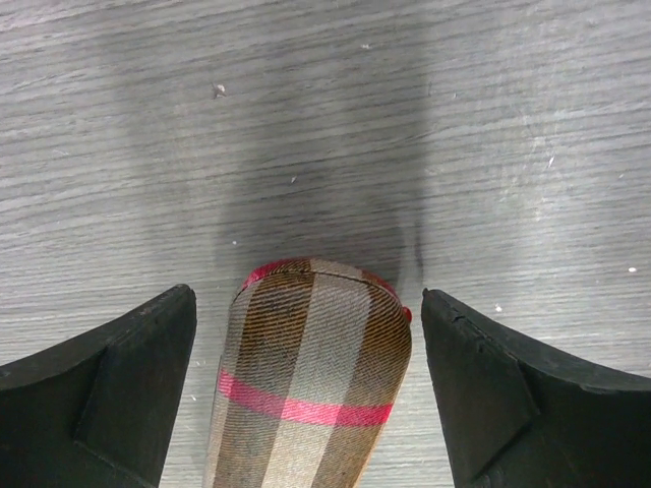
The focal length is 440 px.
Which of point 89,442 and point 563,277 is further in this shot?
point 563,277

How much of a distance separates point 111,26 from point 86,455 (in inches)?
4.51

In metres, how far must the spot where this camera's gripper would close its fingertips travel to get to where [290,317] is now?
0.020

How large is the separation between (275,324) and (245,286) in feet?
0.059

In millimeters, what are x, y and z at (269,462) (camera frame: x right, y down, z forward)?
(-19, 74, 147)

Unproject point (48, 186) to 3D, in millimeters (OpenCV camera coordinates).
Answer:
(-98, -20, 152)

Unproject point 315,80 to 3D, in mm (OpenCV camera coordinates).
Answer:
(-3, -48, 129)

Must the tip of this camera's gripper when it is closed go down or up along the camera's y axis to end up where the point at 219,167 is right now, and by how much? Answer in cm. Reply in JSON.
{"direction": "up", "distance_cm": 4.4}

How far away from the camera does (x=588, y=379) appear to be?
7.2 cm

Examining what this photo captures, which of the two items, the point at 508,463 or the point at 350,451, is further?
the point at 350,451

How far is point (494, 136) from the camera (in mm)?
133

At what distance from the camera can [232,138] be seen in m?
0.139

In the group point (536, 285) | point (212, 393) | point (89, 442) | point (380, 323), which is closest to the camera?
point (89, 442)

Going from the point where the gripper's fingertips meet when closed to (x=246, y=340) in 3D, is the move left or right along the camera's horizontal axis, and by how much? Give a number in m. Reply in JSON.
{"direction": "left", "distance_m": 0.018}

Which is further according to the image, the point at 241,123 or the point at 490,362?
the point at 241,123

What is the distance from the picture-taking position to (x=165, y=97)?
0.134m

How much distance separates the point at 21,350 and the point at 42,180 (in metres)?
0.089

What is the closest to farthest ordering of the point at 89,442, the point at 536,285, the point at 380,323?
1. the point at 89,442
2. the point at 380,323
3. the point at 536,285

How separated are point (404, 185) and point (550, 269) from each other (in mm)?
60

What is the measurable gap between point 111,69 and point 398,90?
8.7cm

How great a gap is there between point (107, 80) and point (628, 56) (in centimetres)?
15.0

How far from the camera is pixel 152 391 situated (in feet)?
0.354

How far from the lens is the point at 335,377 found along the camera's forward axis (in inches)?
5.29

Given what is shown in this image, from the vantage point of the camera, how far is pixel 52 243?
6.42 inches

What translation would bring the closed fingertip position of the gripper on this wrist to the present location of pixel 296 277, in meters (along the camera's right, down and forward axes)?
(-0.002, -0.009, -0.017)

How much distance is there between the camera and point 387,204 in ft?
0.478

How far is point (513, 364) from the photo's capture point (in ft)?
0.275
